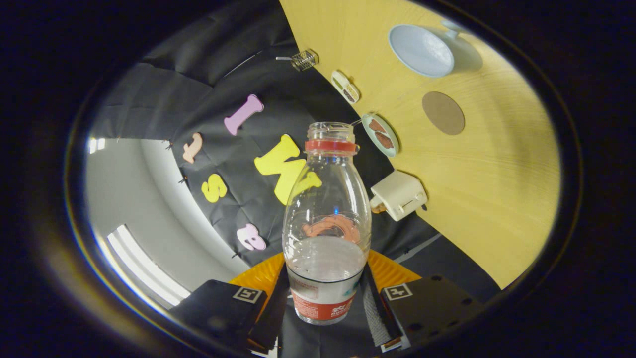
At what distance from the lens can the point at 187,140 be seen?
0.943 meters

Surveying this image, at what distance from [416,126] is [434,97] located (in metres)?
0.130

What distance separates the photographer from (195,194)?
3.628 ft

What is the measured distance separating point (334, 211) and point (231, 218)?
1.258m

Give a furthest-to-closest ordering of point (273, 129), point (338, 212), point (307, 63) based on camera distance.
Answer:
point (273, 129)
point (307, 63)
point (338, 212)

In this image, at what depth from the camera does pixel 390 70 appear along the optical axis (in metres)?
0.219

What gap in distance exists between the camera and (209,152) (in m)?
0.957

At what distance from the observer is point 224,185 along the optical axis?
1.022 metres

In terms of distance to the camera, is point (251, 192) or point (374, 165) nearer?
point (374, 165)

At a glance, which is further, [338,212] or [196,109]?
[196,109]

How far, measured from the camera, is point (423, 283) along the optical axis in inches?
2.42

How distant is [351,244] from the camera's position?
0.091 meters

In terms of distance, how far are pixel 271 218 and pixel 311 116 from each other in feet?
2.446

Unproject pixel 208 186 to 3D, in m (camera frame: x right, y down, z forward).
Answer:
(-0.898, 0.011, 1.057)

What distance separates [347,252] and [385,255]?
1038mm

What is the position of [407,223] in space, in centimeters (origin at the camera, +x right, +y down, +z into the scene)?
(49.3, 24.9, 83.0)

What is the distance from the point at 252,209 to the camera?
102.4cm

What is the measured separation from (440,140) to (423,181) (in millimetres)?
261

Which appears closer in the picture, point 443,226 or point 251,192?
point 443,226

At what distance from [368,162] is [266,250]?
3.359 feet

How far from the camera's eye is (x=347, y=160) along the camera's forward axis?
0.315 feet

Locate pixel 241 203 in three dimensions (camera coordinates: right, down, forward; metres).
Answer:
(-0.567, 0.145, 1.032)

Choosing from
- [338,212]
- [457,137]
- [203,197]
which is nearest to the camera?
[338,212]
